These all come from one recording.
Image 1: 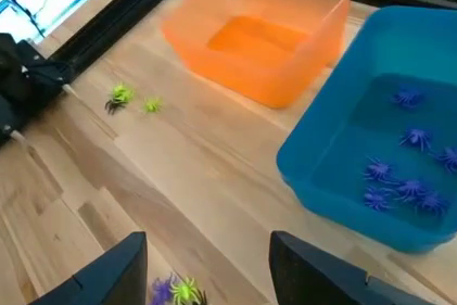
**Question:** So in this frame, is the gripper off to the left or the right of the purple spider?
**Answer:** left

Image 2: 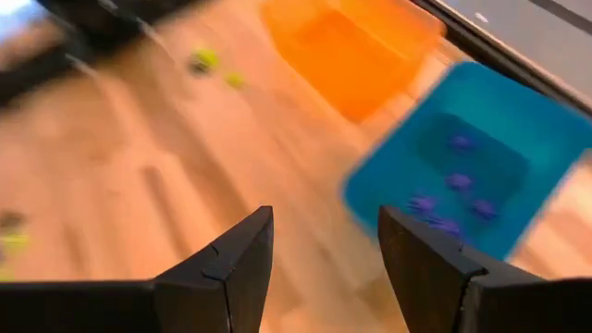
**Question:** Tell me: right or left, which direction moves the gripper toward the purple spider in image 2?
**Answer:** right

